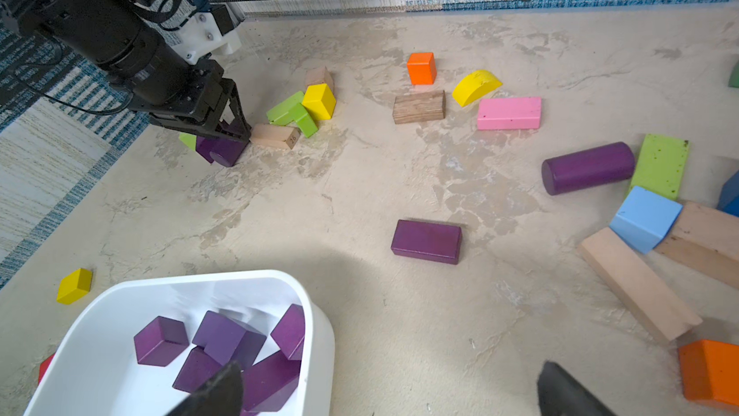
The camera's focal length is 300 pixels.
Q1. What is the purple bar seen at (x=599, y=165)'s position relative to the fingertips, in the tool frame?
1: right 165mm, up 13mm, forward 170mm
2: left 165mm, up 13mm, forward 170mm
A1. 1

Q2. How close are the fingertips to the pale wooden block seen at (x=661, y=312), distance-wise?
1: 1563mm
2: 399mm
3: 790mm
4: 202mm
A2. 4

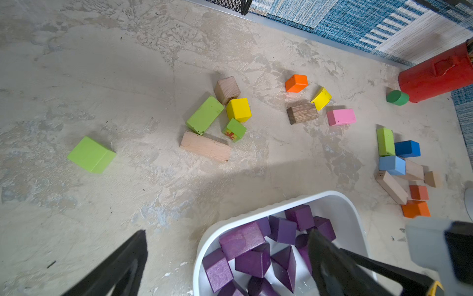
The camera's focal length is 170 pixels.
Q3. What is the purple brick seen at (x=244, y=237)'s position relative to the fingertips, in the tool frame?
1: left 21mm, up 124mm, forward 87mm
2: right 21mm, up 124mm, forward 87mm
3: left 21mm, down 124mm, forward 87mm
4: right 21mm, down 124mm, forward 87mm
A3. 4

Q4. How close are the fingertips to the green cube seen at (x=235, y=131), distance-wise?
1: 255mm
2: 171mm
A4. 2

